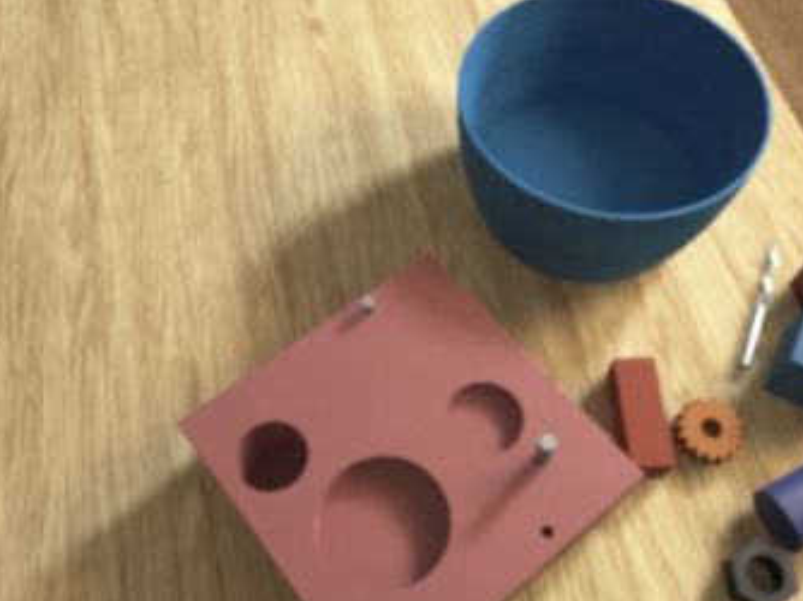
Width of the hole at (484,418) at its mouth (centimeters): 3.3 cm
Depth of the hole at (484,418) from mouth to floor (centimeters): 0.7 cm
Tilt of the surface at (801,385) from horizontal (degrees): 90 deg
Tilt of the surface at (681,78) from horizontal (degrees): 80 deg
